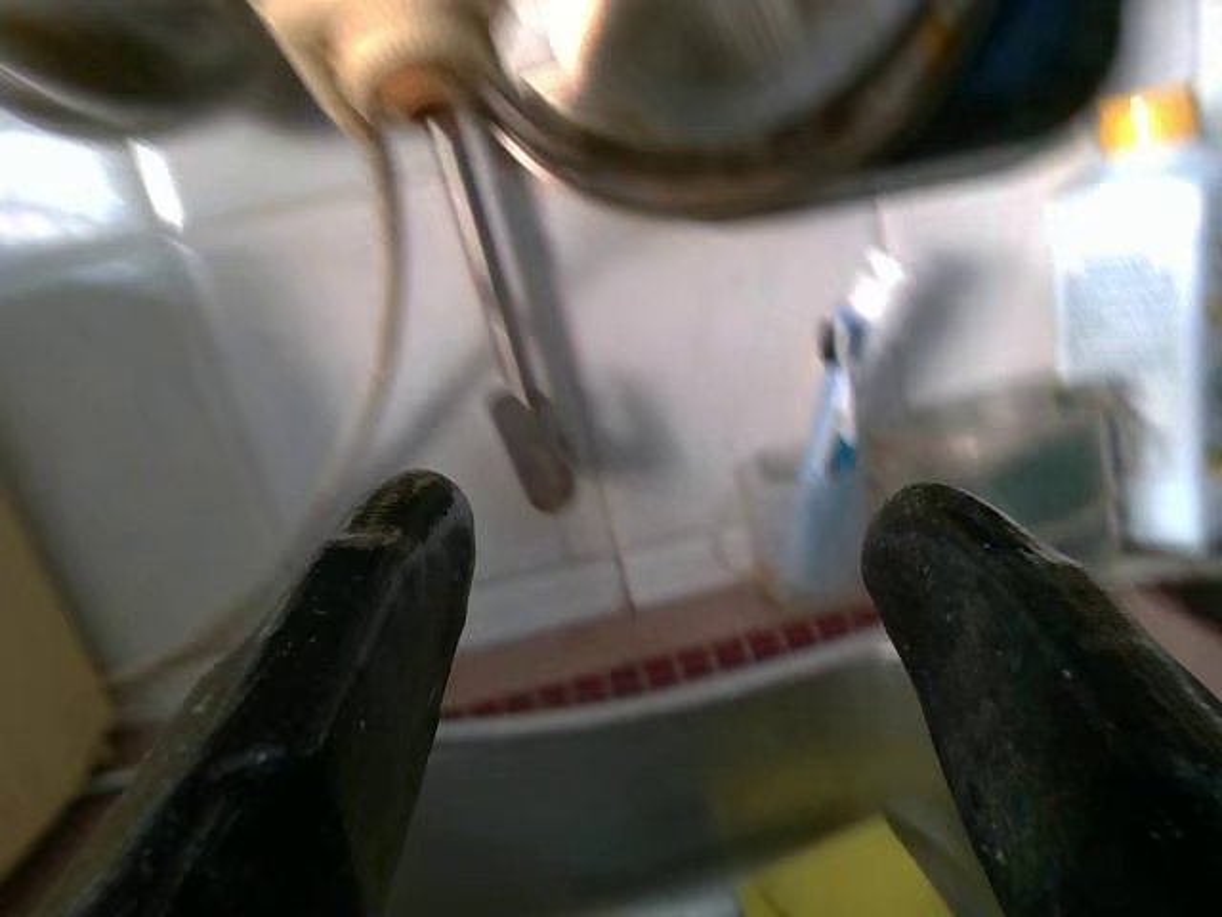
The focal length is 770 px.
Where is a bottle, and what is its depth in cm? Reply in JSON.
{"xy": [1131, 228], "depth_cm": 36.7}
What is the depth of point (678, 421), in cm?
45.7
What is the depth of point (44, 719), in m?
0.384
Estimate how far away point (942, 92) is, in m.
0.370
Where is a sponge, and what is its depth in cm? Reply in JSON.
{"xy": [860, 874], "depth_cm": 40.4}
